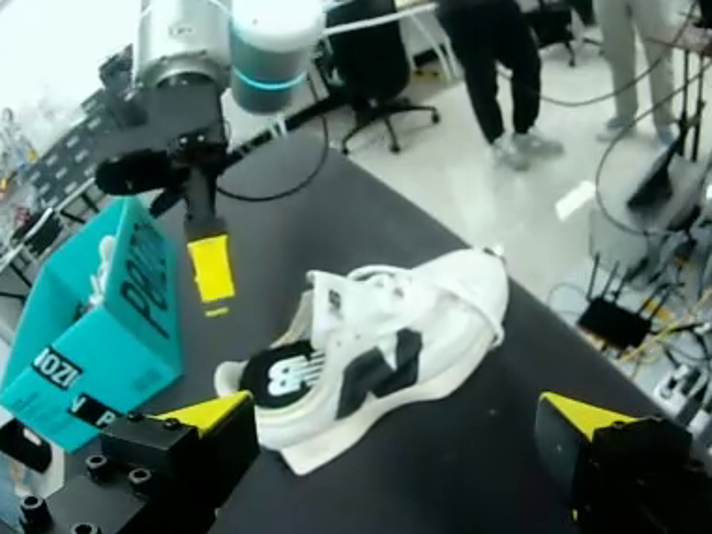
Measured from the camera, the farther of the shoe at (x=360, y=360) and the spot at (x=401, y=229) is the spot at (x=401, y=229).
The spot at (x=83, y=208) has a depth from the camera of 2845 millimetres.
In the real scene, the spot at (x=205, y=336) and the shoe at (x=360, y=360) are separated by 322 millimetres, point to point.
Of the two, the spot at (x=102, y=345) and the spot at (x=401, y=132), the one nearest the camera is the spot at (x=102, y=345).
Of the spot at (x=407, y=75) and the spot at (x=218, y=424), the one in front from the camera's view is the spot at (x=218, y=424).
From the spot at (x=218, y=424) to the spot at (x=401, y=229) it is 468 millimetres.
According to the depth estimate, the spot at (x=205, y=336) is 538 millimetres from the camera.
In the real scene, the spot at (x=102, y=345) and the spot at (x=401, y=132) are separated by 2330 millimetres, point to point.
